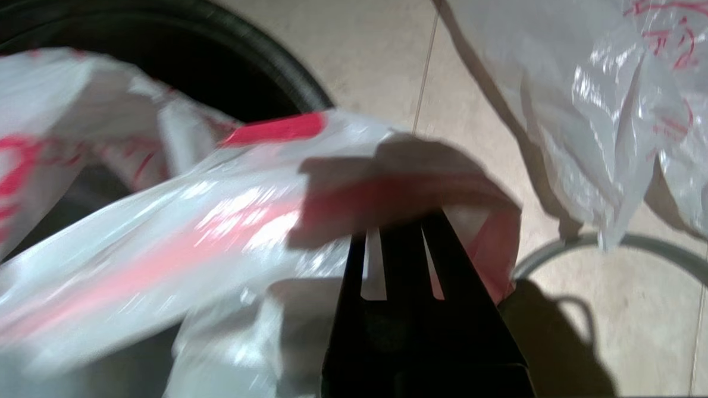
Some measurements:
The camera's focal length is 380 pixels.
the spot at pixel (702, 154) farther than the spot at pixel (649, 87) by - 0.053 m
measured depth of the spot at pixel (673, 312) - 0.358 m
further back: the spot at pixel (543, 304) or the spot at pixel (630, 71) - the spot at pixel (543, 304)
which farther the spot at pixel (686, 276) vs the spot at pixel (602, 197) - the spot at pixel (686, 276)
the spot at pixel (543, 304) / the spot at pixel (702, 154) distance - 0.189 m
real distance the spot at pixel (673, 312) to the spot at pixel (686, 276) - 0.037 m
